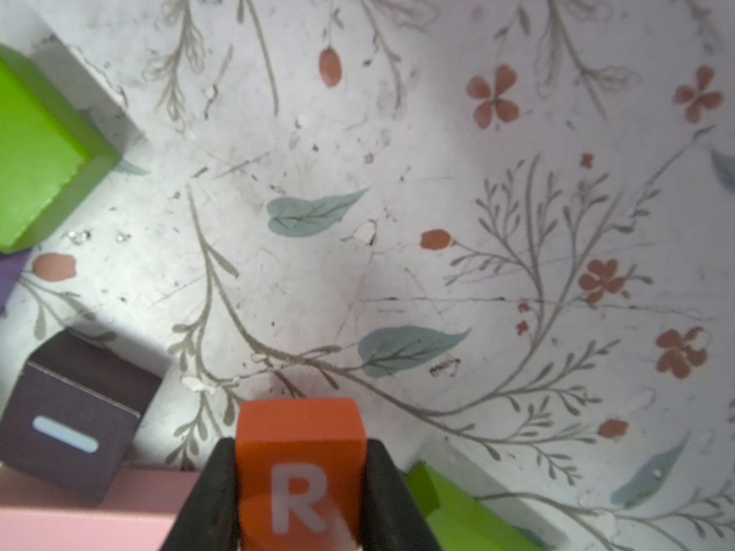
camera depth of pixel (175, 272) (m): 0.09
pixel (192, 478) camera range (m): 0.10
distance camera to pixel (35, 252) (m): 0.08
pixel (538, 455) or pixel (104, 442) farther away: pixel (538, 455)
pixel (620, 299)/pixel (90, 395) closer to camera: pixel (90, 395)
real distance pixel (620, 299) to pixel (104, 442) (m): 0.15
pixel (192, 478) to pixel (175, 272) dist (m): 0.06
